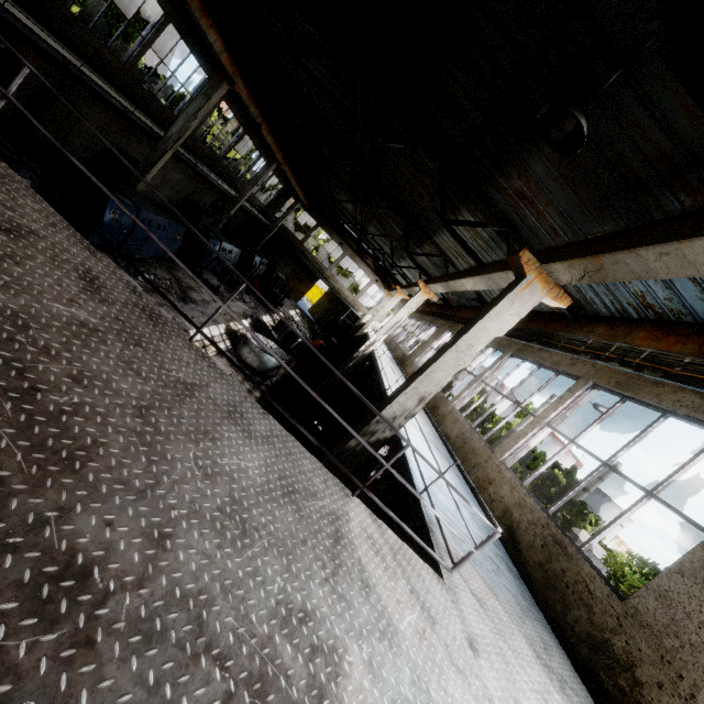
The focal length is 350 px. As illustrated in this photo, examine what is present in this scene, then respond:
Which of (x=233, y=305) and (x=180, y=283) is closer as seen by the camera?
(x=180, y=283)

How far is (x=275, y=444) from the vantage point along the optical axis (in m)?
2.62

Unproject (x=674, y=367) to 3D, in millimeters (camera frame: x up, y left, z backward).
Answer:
(-278, -5618, -6125)

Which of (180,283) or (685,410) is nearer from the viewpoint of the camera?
(685,410)

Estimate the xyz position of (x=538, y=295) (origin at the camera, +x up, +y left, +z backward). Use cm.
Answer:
(96, -316, -596)

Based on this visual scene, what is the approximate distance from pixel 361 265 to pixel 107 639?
37.9 meters

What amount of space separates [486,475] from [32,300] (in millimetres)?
8204

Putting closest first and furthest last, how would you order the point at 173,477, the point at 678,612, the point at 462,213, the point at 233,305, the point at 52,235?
the point at 173,477 → the point at 52,235 → the point at 678,612 → the point at 462,213 → the point at 233,305

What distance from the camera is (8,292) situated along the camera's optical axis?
1.71 meters

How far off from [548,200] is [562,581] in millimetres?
7062

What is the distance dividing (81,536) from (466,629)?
113 inches

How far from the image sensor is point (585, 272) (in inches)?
196

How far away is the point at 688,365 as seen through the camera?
19.5ft

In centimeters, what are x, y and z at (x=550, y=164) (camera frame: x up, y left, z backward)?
(355, -376, -667)

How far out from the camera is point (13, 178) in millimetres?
2570

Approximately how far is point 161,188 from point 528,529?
25175 millimetres

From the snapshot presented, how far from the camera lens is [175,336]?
8.79ft

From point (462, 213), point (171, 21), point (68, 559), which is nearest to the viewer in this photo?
point (68, 559)

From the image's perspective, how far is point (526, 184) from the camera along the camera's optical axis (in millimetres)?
7711

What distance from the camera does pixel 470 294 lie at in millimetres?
18250

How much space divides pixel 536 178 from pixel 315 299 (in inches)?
1810

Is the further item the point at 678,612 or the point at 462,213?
the point at 462,213

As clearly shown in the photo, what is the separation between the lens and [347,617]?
6.02 feet
